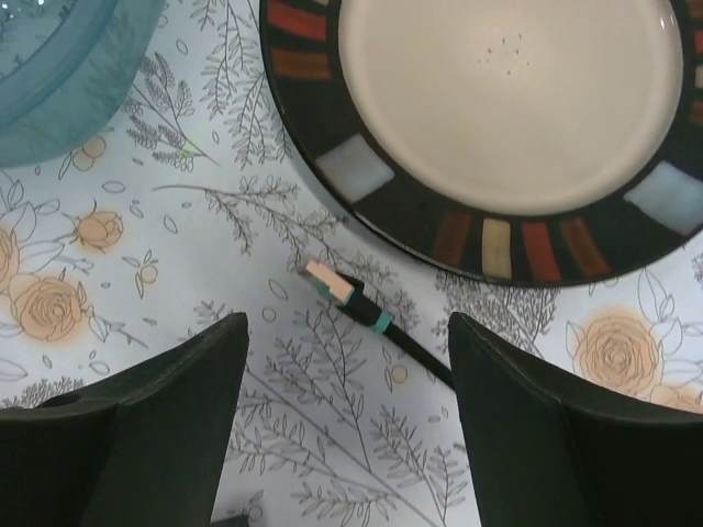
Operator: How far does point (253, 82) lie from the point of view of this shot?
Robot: ~20.0 cm
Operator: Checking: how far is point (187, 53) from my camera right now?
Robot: ~20.1 cm
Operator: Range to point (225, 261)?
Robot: ~19.0 cm
